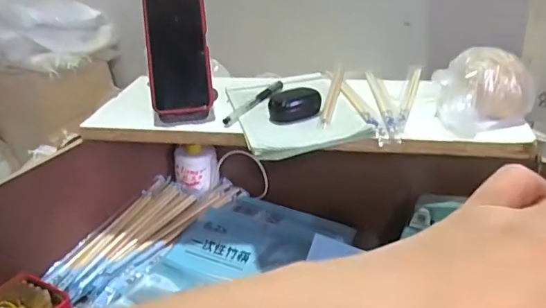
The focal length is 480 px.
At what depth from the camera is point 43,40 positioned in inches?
48.24

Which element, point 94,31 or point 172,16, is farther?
point 94,31

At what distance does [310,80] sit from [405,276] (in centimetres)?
58.4

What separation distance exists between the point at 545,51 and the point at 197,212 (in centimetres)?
51.4

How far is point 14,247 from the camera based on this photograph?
594 millimetres

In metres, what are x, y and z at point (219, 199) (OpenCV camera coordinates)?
(-0.084, 0.072, 0.766)

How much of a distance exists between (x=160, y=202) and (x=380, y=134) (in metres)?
0.355

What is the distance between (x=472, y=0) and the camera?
0.897m

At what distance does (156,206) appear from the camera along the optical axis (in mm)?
732

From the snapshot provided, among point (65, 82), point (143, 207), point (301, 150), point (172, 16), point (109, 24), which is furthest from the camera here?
point (109, 24)

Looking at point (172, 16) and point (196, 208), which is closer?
point (172, 16)

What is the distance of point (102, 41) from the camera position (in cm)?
138.4

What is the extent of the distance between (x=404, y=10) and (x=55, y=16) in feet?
2.874

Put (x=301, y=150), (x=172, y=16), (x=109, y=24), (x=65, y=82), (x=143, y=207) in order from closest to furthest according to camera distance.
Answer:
(x=301, y=150) → (x=172, y=16) → (x=143, y=207) → (x=65, y=82) → (x=109, y=24)

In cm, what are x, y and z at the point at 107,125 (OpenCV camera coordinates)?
(-22.1, -3.7, 64.5)

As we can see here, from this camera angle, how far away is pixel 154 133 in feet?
2.117

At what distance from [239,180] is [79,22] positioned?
0.792m

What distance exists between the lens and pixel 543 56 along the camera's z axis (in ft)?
1.990

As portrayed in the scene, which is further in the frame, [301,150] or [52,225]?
[52,225]

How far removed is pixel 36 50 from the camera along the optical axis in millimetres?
1194

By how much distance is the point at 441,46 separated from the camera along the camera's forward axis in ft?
3.030

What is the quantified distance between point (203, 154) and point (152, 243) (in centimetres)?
16.4

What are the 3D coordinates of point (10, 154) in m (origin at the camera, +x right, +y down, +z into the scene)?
(-0.853, 0.001, 1.573)
